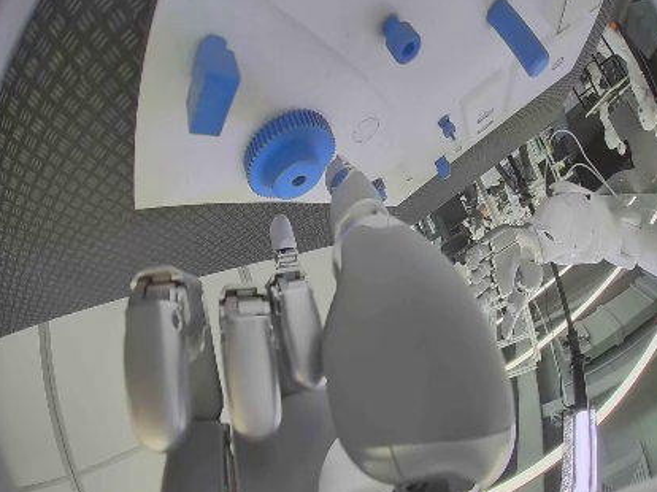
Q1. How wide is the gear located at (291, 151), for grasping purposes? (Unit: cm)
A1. 5.8 cm

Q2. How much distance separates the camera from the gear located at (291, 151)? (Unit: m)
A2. 0.115 m

